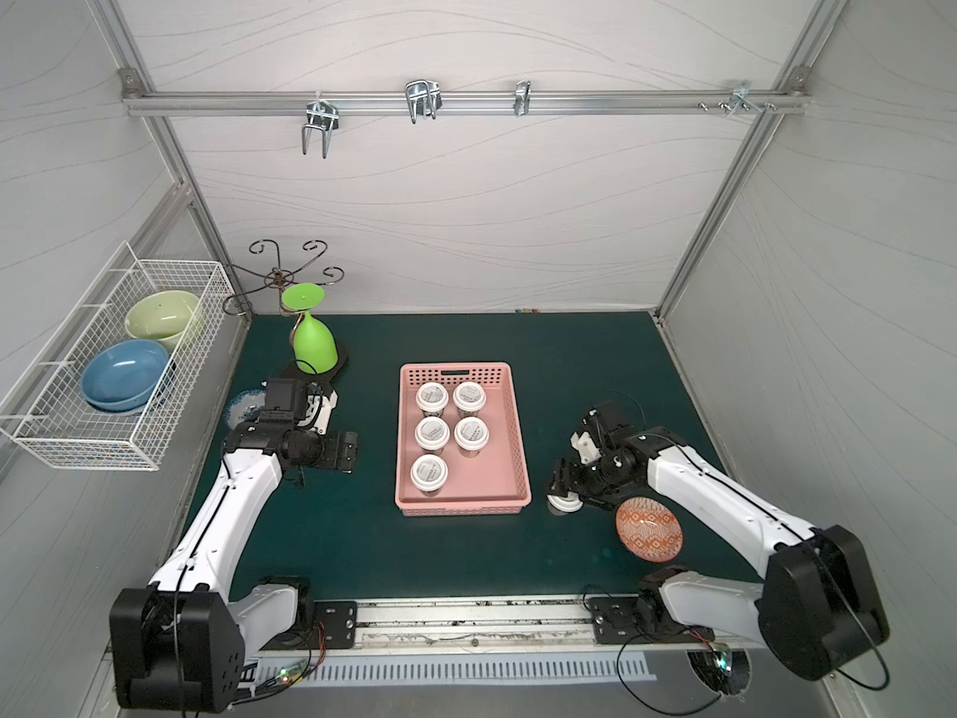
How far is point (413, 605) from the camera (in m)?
0.780
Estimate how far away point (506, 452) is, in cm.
96.2
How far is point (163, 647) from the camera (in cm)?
41.5
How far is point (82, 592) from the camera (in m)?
0.683
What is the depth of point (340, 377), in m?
1.102
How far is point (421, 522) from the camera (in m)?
0.871
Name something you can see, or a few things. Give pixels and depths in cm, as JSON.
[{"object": "green yogurt cup white lid", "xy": [432, 398], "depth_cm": 98.2}, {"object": "dark cup holder stand", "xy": [277, 277], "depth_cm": 85.1}]
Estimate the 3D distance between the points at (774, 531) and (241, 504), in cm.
57.1
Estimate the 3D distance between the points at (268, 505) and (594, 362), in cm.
87.0
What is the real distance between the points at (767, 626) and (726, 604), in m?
0.087
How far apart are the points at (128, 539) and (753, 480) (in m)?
1.242
